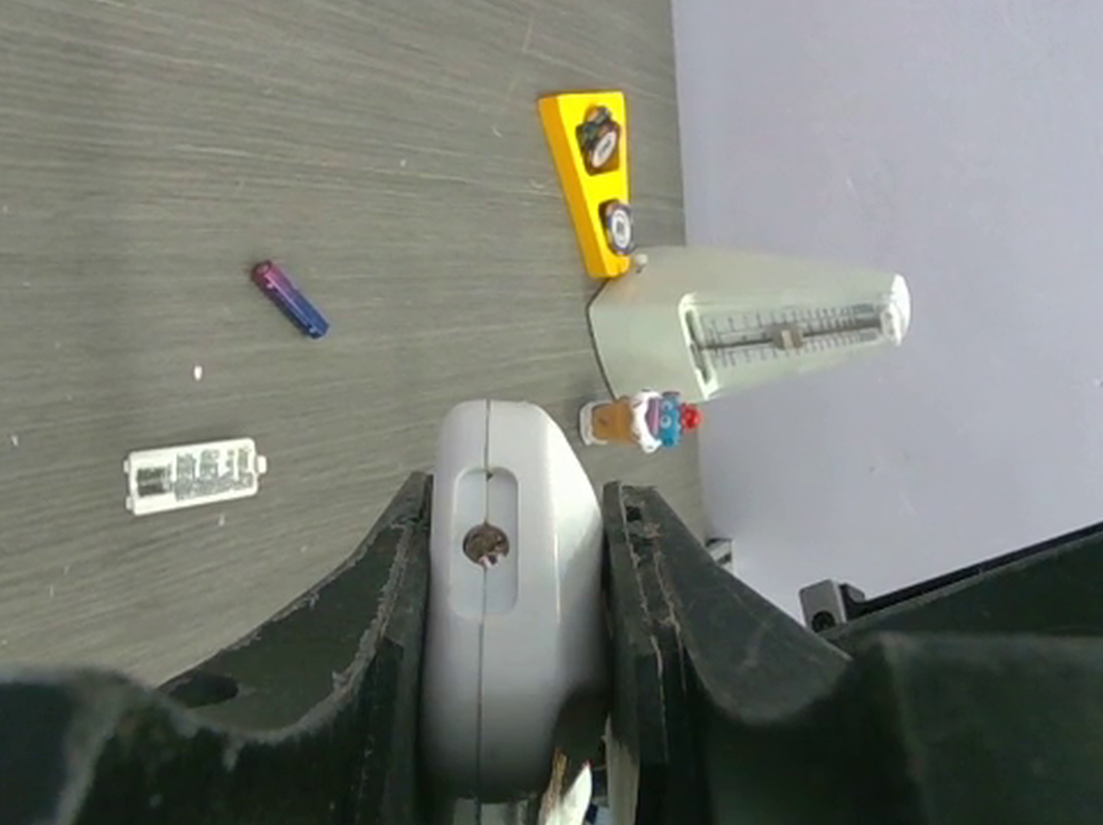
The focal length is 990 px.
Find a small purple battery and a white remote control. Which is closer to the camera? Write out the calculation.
Small purple battery: at (290, 299), depth ≈ 43.7 cm
White remote control: at (512, 615), depth ≈ 10.5 cm
Depths: 10.5 < 43.7
Closer to the camera: white remote control
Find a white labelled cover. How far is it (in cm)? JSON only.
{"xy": [196, 475], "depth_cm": 39.7}
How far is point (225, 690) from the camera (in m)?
0.073
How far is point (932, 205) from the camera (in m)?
0.784
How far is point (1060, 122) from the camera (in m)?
0.736
